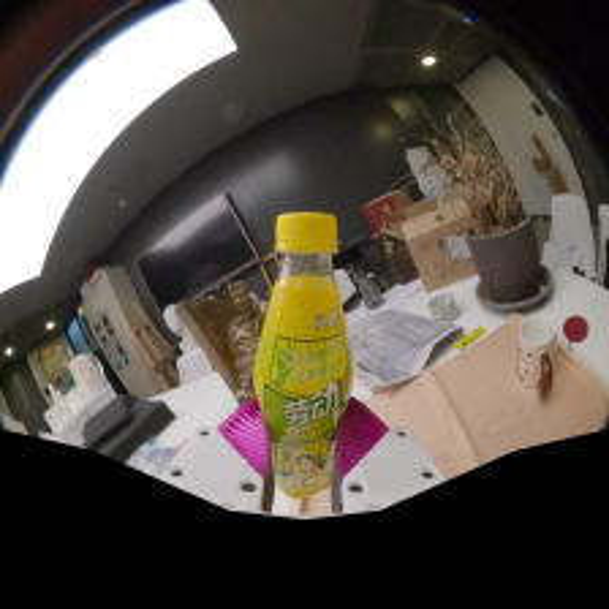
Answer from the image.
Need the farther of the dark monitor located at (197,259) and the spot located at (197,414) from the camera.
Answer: Given the dark monitor located at (197,259) and the spot located at (197,414), the farther one from the lens is the dark monitor.
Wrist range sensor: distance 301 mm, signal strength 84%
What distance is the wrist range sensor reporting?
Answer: 301 mm
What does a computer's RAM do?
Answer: It temporarily holds the data and programs the computer is currently using.
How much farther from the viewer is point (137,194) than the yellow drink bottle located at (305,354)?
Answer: The distance from the camera to point (137,194) exceeds that to the yellow drink bottle located at (305,354) by 1.95 meters.
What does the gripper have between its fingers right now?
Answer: A yellow drink bottle
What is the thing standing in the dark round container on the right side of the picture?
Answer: It is a dried plant in a dark grey pot.
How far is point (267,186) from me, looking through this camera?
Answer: The photo places point (267,186) at a depth of 2.34 meters.
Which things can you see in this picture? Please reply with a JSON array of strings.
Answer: ["bottle", "potted dried plant", "cardboard box", "cup", "papers", "screen", "table", "ceiling lights"]
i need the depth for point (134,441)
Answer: Point (134,441) lies at roughly 0.64 meters from the camera.
